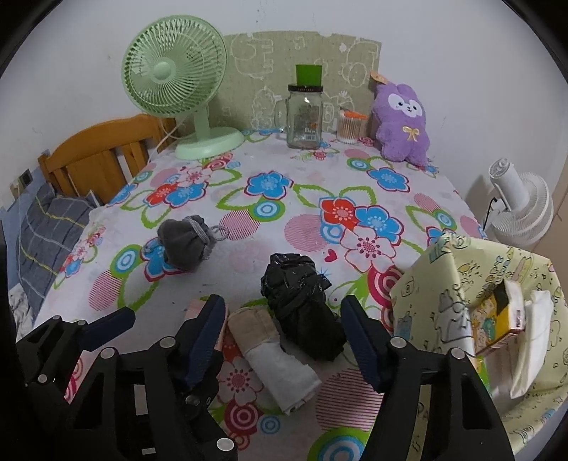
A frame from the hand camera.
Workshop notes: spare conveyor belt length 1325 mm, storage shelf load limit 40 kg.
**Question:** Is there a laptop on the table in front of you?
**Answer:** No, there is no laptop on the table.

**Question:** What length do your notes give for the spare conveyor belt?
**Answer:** The notes give the spare conveyor belt's length as 1325 mm.

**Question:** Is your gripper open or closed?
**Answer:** It is open.

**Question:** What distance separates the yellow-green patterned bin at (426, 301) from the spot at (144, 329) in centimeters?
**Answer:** Approximately 24.4 cm.

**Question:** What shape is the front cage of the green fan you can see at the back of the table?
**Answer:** The front cage of the green fan is round.

